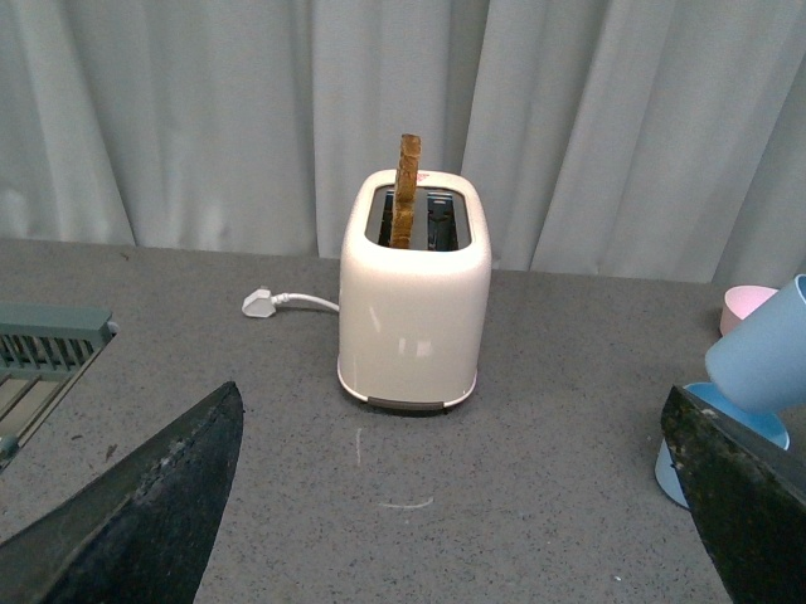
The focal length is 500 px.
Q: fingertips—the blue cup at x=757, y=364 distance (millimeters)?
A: About 347 mm
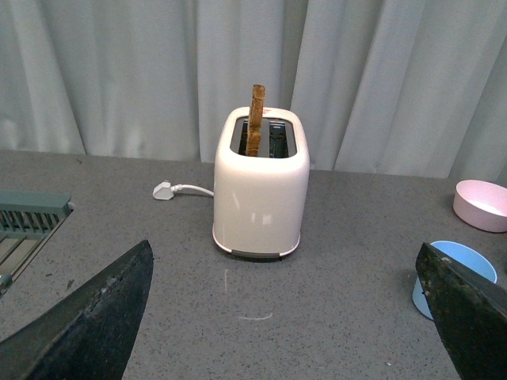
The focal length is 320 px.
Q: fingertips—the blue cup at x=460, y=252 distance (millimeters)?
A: About 403 mm
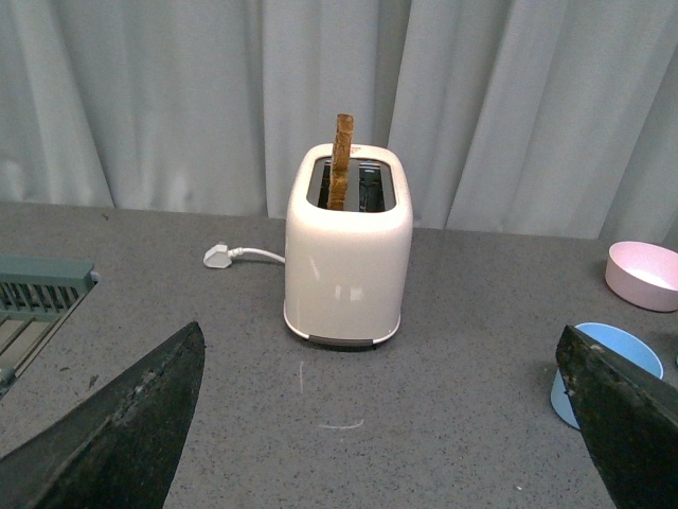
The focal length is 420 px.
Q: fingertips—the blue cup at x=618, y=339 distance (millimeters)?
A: About 403 mm
